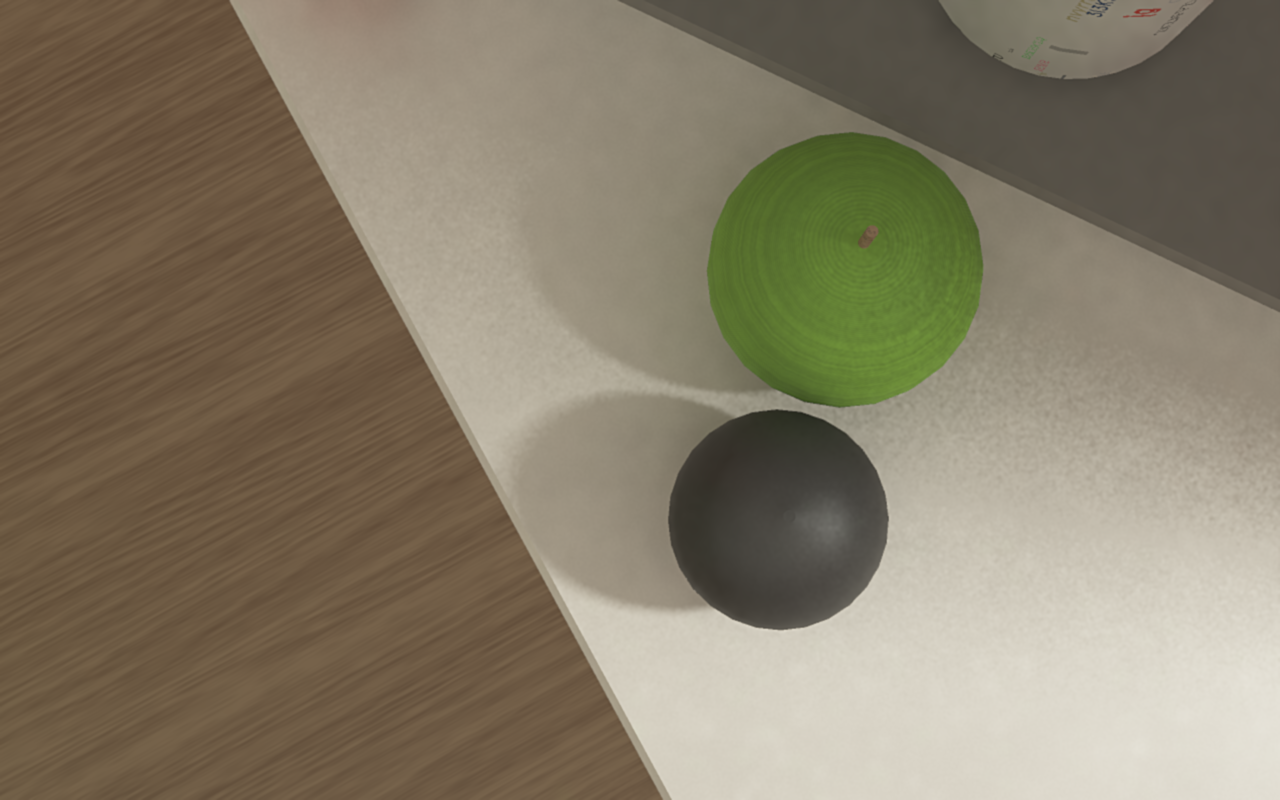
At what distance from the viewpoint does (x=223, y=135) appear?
1127mm

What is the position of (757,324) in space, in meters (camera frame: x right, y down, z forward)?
(0.025, -0.016, 0.296)

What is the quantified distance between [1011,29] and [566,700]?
0.837 meters

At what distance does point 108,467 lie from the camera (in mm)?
1096

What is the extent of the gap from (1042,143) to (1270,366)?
0.080m

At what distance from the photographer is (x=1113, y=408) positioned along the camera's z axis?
34.0 cm

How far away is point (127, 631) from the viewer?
3.550 feet

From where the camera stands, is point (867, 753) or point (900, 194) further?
point (867, 753)

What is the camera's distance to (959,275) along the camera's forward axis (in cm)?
29.2

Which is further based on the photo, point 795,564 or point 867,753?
point 867,753

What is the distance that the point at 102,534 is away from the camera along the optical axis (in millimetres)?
1090

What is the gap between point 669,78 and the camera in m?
0.349

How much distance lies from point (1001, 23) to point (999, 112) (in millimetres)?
27

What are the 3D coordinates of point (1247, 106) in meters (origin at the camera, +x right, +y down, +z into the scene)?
(0.151, -0.073, 0.340)

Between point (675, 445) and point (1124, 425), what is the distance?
4.39 inches

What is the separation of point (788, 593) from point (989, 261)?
108mm

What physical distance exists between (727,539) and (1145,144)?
15.0 cm

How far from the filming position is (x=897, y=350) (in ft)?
0.956

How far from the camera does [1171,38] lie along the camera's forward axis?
326 millimetres

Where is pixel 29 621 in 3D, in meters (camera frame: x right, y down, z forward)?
(-0.484, 0.176, 1.083)
